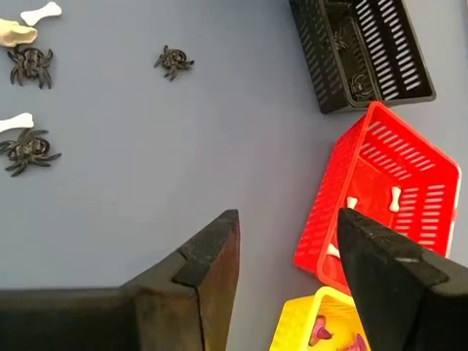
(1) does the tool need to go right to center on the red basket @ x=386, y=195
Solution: Yes
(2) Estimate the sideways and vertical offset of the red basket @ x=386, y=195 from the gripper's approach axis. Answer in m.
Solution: Right 0.117 m and down 0.075 m
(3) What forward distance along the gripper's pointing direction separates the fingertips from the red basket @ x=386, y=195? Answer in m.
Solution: About 0.192 m
